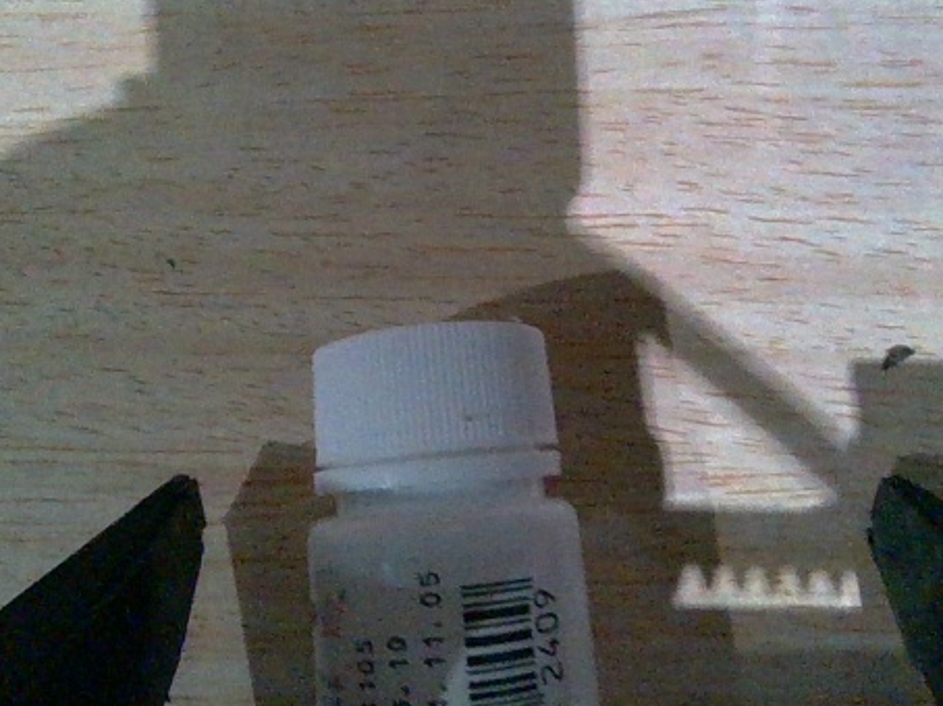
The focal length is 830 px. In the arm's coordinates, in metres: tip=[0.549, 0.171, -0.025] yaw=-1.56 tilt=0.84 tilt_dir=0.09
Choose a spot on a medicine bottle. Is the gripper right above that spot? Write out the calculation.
Medicine bottle: pixel (457, 698)
Going straight down, the gripper lands at: (530, 508)
Error right in the picture ≈ -0.007 m
Error up in the picture ≈ -0.019 m
Picture right, in the arm's axes = (cos(yaw), sin(yaw)) = (cos(-1.56), sin(-1.56)) = (0.011, -1.000)
Picture up, in the arm's axes = (-sin(yaw), cos(yaw)) = (1.000, 0.011)
Move = error right * picture right + error up * picture up = -0.007 * (0.011, -1.000) + (-0.019) * (1.000, 0.011) = (-0.019, 0.007) m
New position = tip + move = (0.549, 0.171) + (-0.019, 0.007) = (0.530, 0.178) m
Length of the move = sqrt((-0.019)^2 + 0.007^2) = 0.02025 m
Lined up (within 0.02 m)? 0.02025 >= 0.02, so no
